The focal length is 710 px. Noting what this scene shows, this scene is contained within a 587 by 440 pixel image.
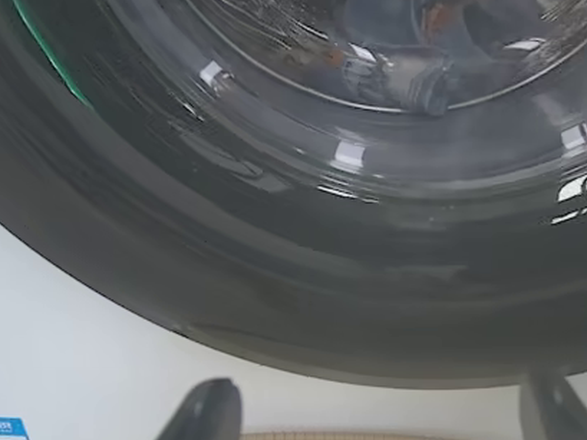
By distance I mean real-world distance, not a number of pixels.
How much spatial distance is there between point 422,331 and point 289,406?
11.9cm

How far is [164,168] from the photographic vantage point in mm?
308

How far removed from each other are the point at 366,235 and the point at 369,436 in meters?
0.153

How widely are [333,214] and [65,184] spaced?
113mm

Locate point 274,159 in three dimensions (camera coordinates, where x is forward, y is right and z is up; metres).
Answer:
(0.322, -0.007, 0.026)

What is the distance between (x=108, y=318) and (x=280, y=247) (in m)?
0.117

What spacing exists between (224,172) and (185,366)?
136 millimetres

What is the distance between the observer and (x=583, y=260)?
30.4 cm

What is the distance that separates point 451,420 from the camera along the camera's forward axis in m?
0.411

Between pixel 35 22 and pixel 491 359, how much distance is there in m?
0.246

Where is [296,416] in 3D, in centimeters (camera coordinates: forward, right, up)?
(41.4, 0.3, -11.9)

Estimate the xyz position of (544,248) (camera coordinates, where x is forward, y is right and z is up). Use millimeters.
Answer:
(308, 116, -13)

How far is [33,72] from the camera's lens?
28.9cm

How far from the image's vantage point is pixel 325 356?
1.119 ft

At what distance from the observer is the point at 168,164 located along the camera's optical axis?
308 millimetres

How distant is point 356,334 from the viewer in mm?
333

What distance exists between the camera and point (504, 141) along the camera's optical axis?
32.0cm

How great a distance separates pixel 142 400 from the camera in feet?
1.360
